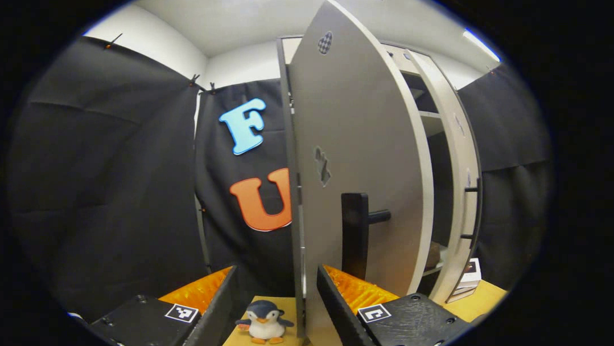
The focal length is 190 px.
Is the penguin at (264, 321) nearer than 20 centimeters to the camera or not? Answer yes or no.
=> no
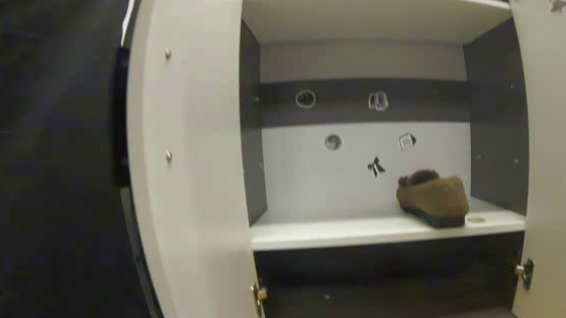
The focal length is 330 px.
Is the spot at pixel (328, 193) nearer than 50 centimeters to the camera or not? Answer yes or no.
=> no
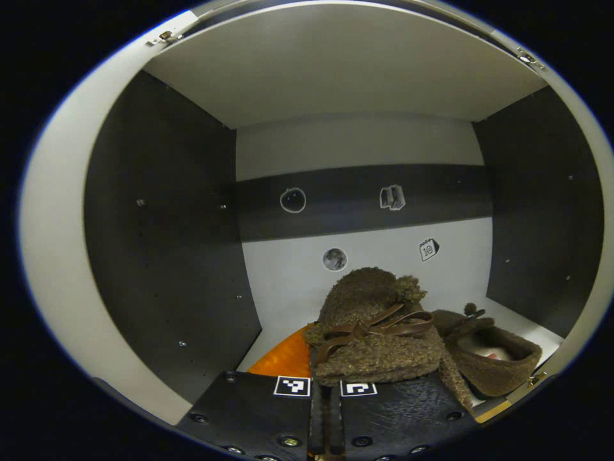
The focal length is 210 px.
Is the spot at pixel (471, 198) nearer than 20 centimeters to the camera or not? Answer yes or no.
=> no
